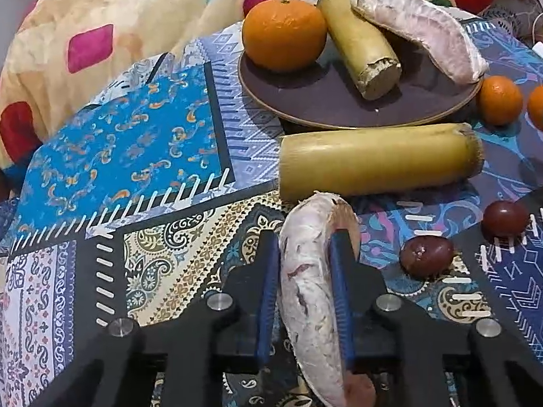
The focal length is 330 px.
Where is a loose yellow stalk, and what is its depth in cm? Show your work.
Location: (379, 160)
Edges: (377, 128), (383, 193)
Size in pixels = sqrt((383 - 377)**2 + (193 - 128)**2) = 65 px
Actual size ~ 3.4 cm
Depth = focal length * actual size / size in pixels = 330 * 3.4 / 65 = 17.3 cm
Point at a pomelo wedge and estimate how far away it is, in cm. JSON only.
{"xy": [314, 303], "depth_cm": 9.3}
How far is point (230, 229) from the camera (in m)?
0.174
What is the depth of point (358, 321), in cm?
7.0
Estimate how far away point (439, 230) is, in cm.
16.0
